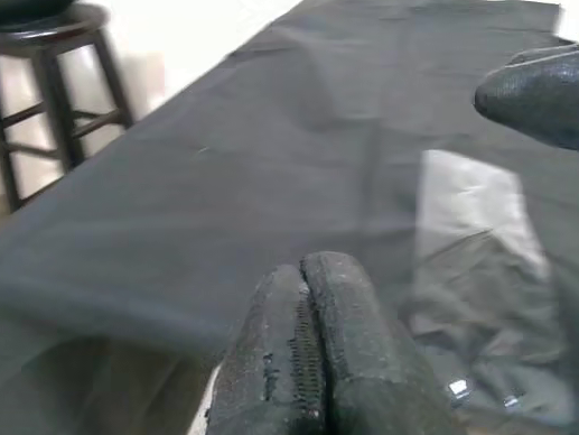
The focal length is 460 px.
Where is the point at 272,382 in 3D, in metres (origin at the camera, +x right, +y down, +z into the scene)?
(-0.002, 0.022, 0.060)

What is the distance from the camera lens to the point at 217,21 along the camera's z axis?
880 mm

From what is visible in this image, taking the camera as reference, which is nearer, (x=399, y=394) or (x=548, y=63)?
(x=399, y=394)

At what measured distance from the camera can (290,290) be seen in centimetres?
7.6

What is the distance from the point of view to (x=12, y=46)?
2.577ft

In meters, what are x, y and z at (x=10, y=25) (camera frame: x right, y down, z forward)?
(-0.482, -0.332, 0.780)

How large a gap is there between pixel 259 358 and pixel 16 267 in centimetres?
16.8

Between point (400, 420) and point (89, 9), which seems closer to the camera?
point (400, 420)

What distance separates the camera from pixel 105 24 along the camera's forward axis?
0.824m

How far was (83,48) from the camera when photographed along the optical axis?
87.0 centimetres

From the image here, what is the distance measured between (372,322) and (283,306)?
0.046 ft

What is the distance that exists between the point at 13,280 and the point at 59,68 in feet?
2.456

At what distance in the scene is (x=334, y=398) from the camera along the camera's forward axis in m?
0.060

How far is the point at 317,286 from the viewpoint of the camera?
7.7 centimetres

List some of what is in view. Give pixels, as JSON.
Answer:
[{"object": "plastic bag", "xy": [470, 242]}]

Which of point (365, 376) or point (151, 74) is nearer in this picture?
point (365, 376)

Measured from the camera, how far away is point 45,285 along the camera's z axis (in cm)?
17.8
